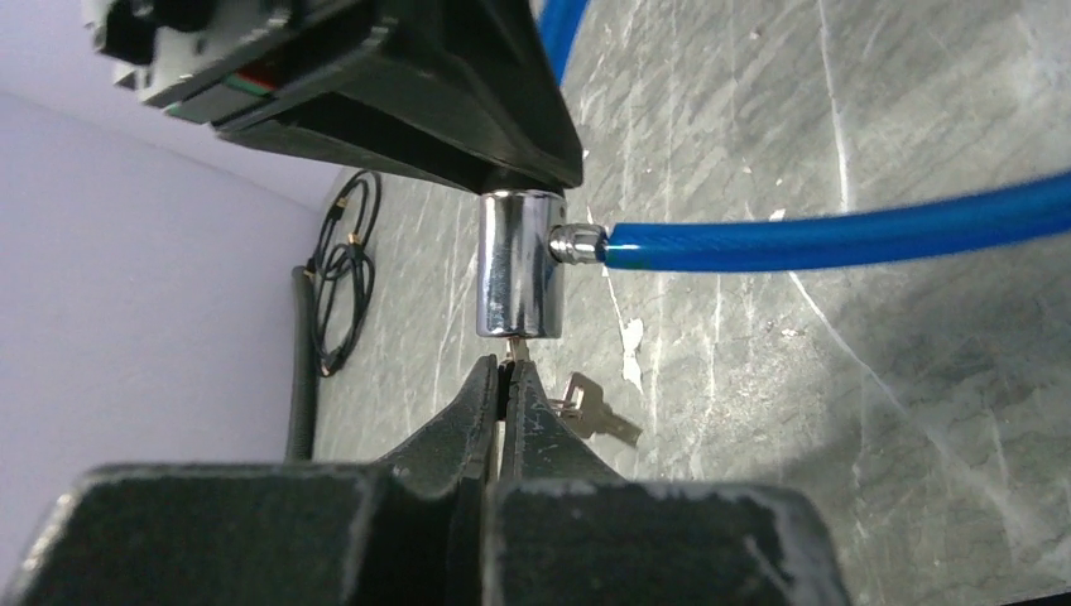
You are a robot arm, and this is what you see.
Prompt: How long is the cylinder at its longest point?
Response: 38 mm.

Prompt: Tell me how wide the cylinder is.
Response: 22 mm.

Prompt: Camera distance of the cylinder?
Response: 142 mm.

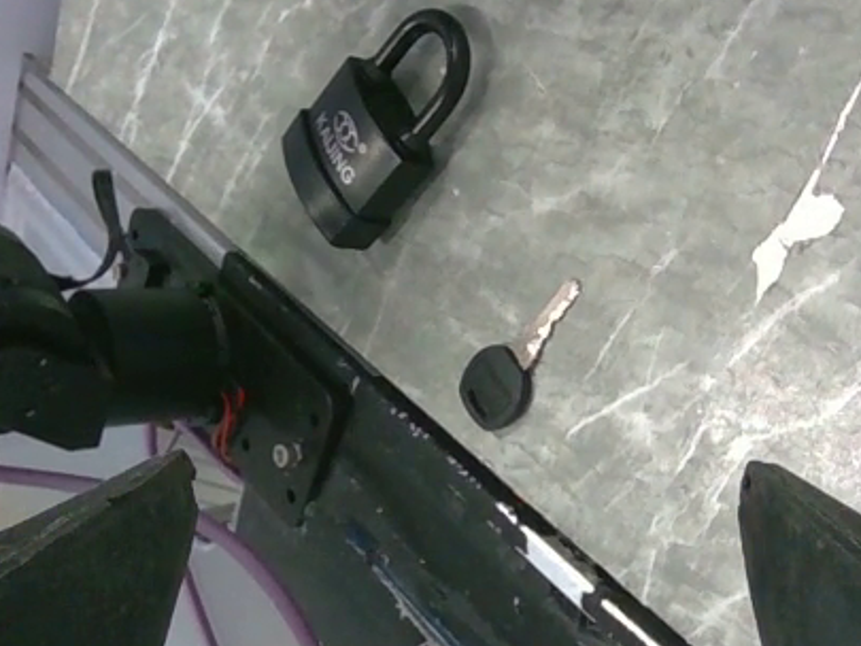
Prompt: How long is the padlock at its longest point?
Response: 89 mm.

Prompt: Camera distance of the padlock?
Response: 328 mm.

